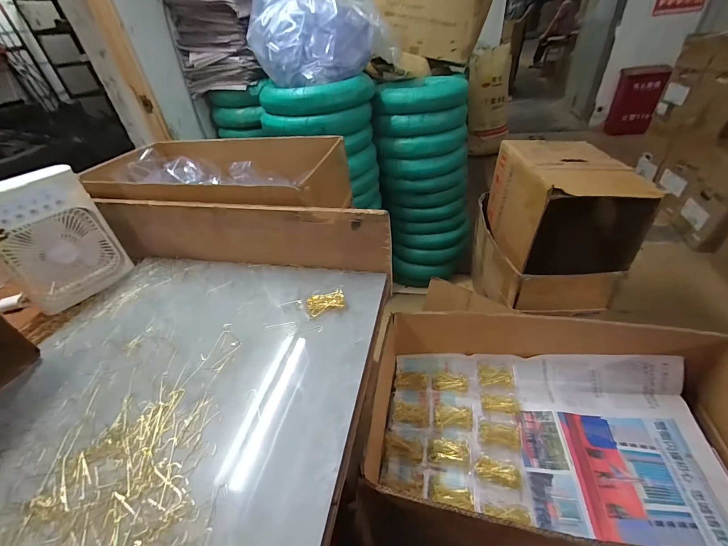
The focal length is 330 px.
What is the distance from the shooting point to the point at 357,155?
54.67 inches

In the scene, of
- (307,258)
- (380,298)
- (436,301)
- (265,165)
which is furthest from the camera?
(436,301)

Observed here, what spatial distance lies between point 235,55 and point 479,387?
158.9 centimetres

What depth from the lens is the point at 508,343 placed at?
0.739 m

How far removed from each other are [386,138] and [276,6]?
611 mm

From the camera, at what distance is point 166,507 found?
37.8 cm

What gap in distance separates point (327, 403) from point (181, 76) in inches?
63.83

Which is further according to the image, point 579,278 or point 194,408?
point 579,278

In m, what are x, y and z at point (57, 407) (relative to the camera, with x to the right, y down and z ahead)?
(-0.469, 0.206, 0.501)

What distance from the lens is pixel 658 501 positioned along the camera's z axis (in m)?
0.529

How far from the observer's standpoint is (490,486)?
1.842ft

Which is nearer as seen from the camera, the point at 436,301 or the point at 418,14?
the point at 436,301

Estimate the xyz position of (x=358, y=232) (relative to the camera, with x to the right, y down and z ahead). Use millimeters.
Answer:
(-10, -80, 645)

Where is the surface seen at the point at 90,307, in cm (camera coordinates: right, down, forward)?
(-57.7, 7.3, 68.9)

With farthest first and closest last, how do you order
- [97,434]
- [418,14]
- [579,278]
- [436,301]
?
[418,14]
[436,301]
[579,278]
[97,434]

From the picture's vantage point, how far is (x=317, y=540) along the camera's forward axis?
13.49 inches

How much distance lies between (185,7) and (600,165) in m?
1.705

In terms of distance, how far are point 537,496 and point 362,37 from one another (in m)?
1.494

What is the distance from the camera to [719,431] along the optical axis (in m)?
0.587

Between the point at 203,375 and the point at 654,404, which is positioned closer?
the point at 203,375

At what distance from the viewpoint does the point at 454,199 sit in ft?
5.296

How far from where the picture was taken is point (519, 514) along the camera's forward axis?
1.695 feet

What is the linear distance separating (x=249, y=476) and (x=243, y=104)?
1508mm
